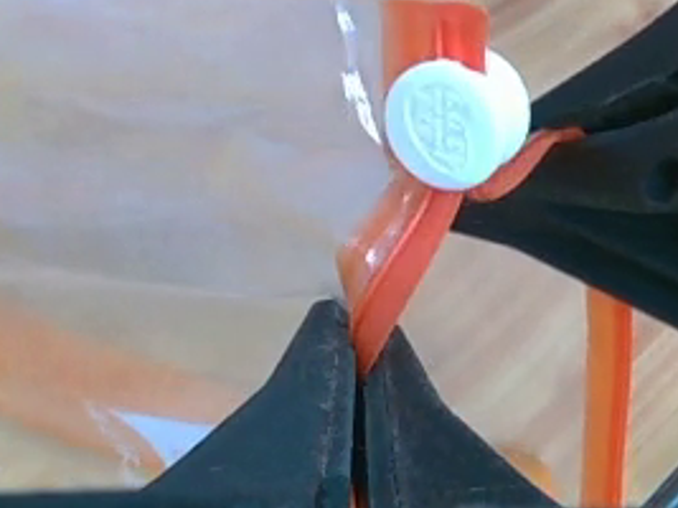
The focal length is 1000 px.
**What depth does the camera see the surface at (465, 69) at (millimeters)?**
about 113 millimeters

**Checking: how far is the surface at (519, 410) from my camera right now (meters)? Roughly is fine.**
about 0.50 meters

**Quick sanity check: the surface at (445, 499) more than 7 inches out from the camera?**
no

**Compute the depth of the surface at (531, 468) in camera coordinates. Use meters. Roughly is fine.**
about 0.49 meters

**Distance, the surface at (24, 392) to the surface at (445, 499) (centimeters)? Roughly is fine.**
about 35 centimeters

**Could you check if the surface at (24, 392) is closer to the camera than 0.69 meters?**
yes

